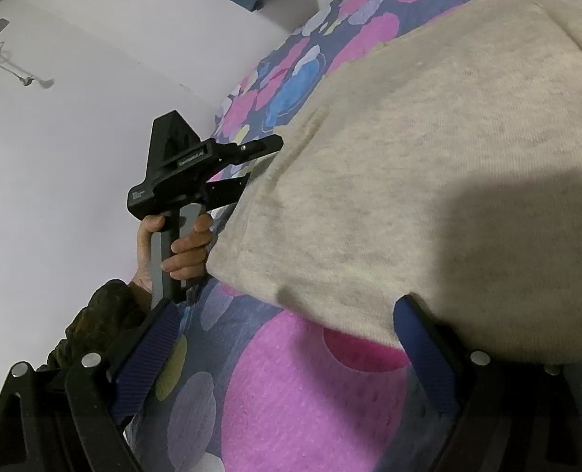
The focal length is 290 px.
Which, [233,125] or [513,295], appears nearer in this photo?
[513,295]

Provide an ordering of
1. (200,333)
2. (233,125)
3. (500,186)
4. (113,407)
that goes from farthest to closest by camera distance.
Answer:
(233,125) > (200,333) > (500,186) > (113,407)

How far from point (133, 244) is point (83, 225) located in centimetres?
21.8

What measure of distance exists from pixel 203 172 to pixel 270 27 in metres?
0.741

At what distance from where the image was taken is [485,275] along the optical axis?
0.281 feet

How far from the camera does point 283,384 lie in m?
0.145

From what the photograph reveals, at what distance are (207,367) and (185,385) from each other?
0.047m

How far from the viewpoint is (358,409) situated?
0.339 feet

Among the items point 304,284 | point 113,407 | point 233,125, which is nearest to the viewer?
point 113,407

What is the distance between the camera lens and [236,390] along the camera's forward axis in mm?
174

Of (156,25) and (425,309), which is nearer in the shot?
(425,309)

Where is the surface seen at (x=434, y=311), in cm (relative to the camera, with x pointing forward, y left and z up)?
(9.8, -5.4, -2.9)

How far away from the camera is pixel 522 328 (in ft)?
0.214

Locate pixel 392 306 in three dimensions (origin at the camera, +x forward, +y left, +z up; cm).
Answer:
(11.5, -4.3, -3.1)

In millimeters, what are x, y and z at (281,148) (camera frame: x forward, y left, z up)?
(288, 10, 90)

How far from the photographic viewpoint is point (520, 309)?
69 mm

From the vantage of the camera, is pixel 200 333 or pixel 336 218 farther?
pixel 200 333

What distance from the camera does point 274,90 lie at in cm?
55.3

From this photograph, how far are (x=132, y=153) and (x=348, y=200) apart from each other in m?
1.087

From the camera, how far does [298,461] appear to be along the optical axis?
0.353 feet

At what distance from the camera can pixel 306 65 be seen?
45.6 centimetres

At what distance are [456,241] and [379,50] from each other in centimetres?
24.8
